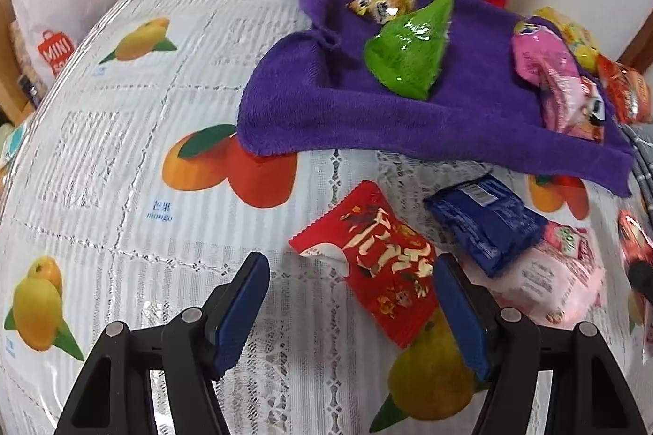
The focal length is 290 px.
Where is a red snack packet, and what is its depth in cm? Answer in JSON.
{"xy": [391, 260], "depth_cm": 12.6}
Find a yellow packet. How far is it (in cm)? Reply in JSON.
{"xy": [393, 0], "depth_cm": 19.0}
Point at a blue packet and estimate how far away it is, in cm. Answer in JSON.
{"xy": [489, 220], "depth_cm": 13.7}
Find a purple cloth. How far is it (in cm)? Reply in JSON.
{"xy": [312, 95], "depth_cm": 14.1}
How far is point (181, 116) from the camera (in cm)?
16.2
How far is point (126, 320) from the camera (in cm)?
10.1
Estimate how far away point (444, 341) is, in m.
0.13
